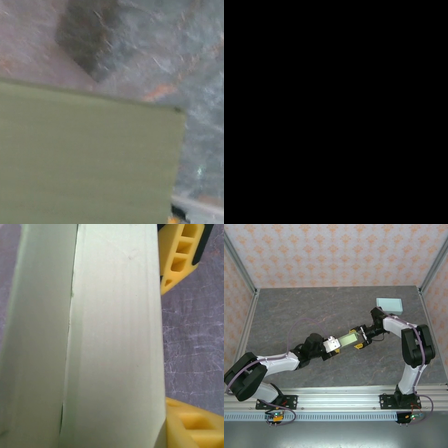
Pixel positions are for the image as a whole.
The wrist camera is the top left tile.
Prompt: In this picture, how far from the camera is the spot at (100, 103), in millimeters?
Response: 64 millimeters

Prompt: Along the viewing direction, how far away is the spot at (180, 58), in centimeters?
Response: 13.3 centimeters

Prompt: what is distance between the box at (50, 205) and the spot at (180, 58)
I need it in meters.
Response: 0.086 meters

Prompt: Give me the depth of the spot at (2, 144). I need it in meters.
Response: 0.062 meters

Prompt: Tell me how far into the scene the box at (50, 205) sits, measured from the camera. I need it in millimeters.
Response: 64 millimeters

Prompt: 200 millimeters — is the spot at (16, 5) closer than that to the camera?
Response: Yes

